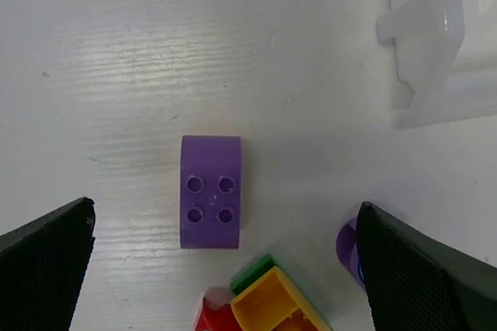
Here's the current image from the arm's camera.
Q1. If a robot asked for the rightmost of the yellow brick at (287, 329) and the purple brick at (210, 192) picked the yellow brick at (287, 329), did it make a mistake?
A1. no

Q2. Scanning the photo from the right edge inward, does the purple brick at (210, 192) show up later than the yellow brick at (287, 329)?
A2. yes

